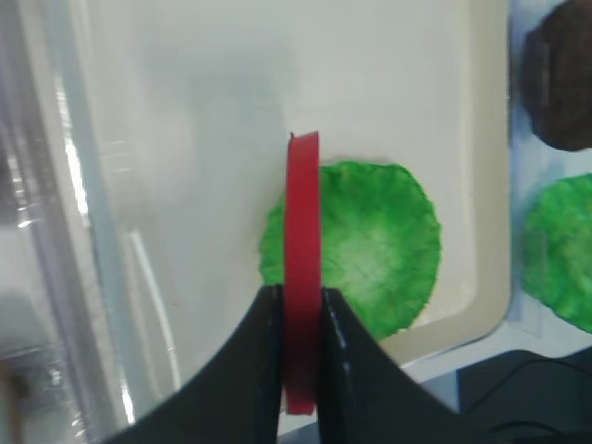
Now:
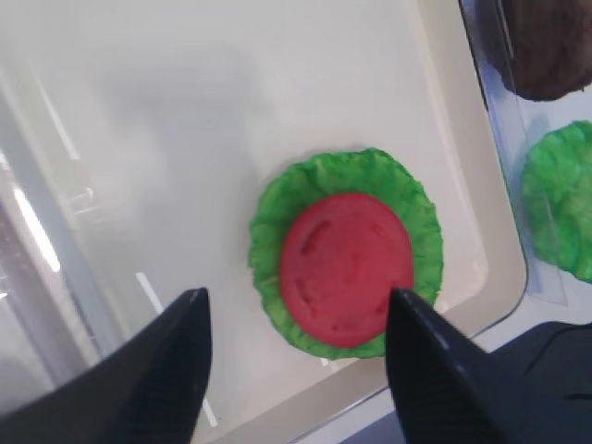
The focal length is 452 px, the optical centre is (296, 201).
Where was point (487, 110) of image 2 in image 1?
[510, 148]
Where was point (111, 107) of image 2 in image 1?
[162, 81]
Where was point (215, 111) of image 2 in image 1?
[256, 101]
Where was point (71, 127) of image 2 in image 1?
[123, 92]
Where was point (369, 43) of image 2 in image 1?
[412, 63]
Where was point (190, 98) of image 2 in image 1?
[236, 85]
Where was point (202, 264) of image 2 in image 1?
[217, 239]
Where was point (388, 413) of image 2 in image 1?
hidden
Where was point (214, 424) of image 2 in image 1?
hidden
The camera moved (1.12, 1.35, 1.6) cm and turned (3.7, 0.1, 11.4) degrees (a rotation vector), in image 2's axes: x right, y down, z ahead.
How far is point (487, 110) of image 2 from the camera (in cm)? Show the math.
In image 1: (510, 148)
Lens distortion: small
Without the rotation = (510, 148) rotated by (-3.7, -0.1, -11.4) degrees = (496, 137)
Shift in y = 137 − 110 = 27 px
Pixels from centre = 137 − 201 = -64 px
Depth = (focal length × move down − pixels from centre × move ahead) ÷ shift = (452 × 1.35 − (-64) × 1.6) ÷ 27 = (610.2 − (-102.4)) ÷ 27 = 712.6 ÷ 27 = 26.4 cm
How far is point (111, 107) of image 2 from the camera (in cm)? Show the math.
In image 1: (162, 81)
Lens distortion: small
Without the rotation = (162, 81) rotated by (-3.7, -0.1, -11.4) degrees = (145, 140)
Shift in x = 145 − 111 = 34 px
Pixels from centre = 145 − 296 = -151 px
Depth = (focal length × move right − pixels from centre × move ahead) ÷ shift = (452 × 1.12 − (-151) × 1.6) ÷ 34 = (506.24 − (-241.6)) ÷ 34 = 747.84 ÷ 34 = 22.0 cm
